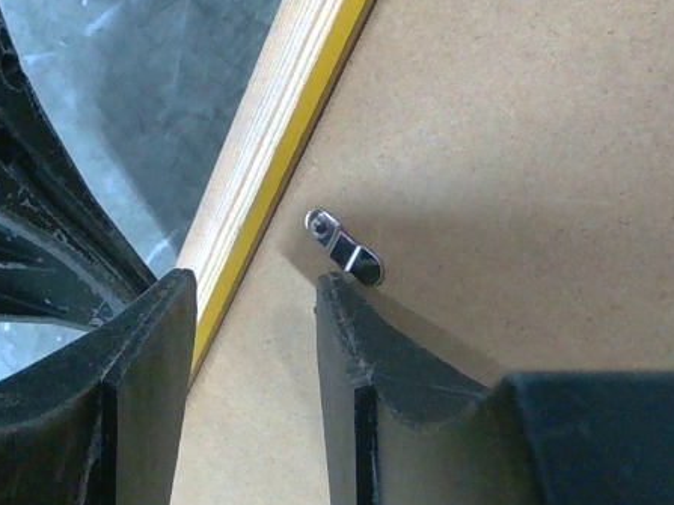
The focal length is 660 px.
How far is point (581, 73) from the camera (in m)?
0.116
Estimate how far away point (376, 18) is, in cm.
13.9
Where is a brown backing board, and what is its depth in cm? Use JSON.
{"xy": [609, 148], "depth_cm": 11.5}
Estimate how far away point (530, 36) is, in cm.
12.0
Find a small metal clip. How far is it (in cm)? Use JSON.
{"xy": [352, 257], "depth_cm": 15.1}
